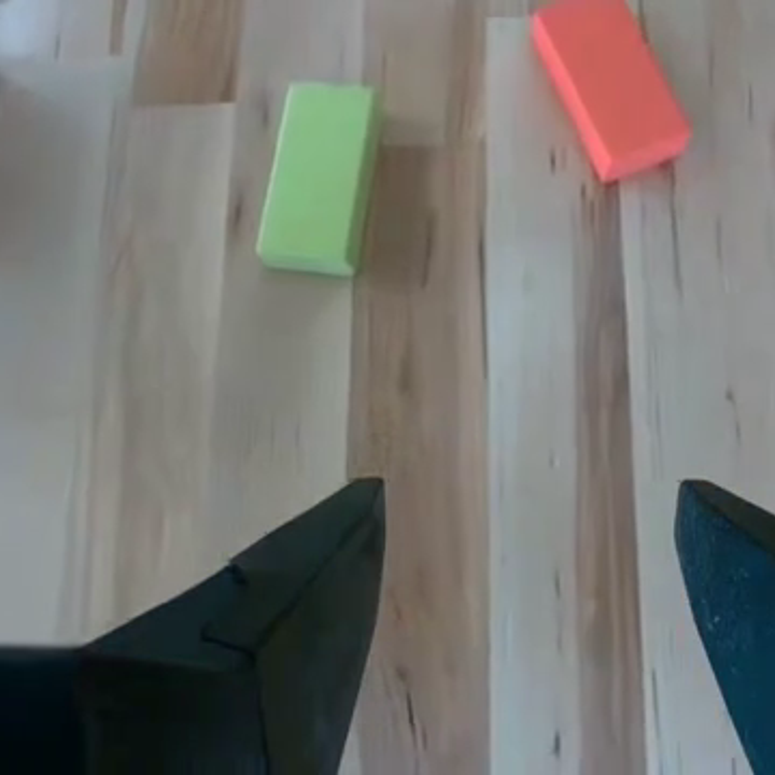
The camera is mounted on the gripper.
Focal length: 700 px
<question>With image x growing to the right, if the target is the green bar @ [315, 147] and the gripper is at the red bar @ [610, 113], is the error (target x minus gripper x) negative or positive?</question>
<answer>negative</answer>
<question>If the camera image is displayed rotated a half-turn, which side, left or right, would the red bar @ [610, 113] be on relative to the green bar @ [315, 147]?</question>
<answer>left</answer>
